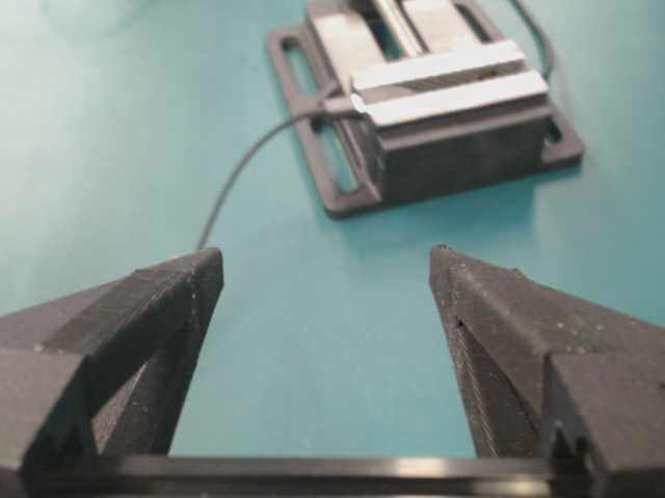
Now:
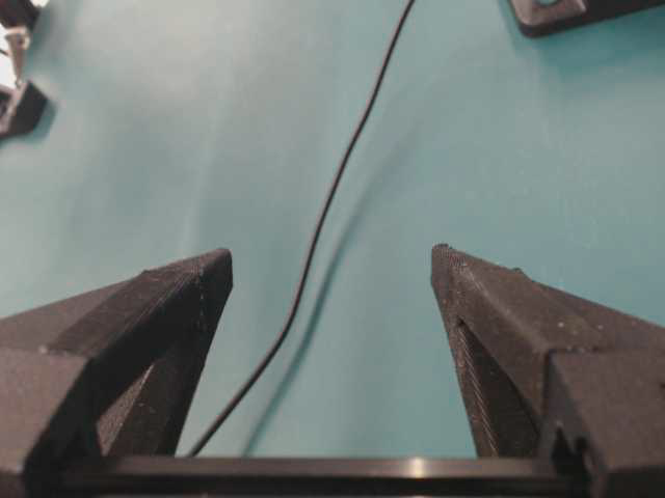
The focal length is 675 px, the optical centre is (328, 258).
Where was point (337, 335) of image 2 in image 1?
out of view
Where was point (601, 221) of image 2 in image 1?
[399, 391]
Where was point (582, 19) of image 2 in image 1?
[378, 206]
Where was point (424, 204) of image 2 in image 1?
[241, 373]
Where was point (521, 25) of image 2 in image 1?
[325, 209]
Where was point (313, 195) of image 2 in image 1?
hidden
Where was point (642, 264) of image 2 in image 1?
[435, 431]
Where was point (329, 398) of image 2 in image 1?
out of view
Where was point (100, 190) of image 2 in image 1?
out of view
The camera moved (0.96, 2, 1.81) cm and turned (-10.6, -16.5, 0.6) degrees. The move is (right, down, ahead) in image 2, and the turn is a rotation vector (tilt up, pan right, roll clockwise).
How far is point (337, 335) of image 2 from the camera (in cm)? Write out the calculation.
Same point in image 1: out of view, so can't triangulate
Estimated depth ≈ 30.6 cm
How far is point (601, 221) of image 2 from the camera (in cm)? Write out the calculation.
Same point in image 1: (399, 391)
Lens distortion: small
Without the rotation = (399, 391) rotated by (10.6, 16.5, -0.6) degrees = (605, 267)
Disparity in y = 267 − 221 = 46 px
Pixels from centre = 267 − 258 = 9 px
Depth = (focal length × move down − pixels from centre × move ahead) / disparity = (675 × 2 − 9 × 1.81) / 46 = (1350 − 16.29) / 46 = 1333.71 / 46 = 29.0 cm
